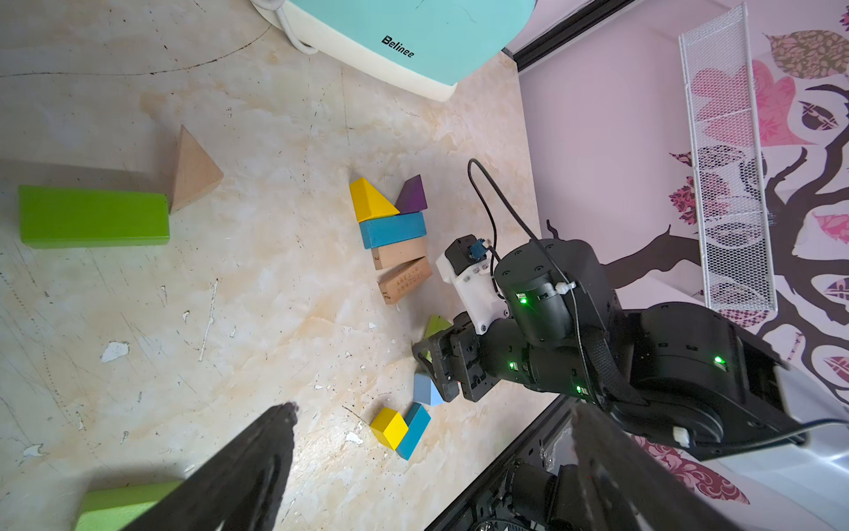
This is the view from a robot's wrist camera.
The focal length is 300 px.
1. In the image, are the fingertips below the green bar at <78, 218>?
Yes
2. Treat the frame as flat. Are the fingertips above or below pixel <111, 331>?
Below
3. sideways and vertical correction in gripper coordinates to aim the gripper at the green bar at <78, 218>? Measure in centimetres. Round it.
Left 20 cm; up 3 cm
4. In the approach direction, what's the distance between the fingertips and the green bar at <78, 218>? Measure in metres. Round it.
About 0.10 m
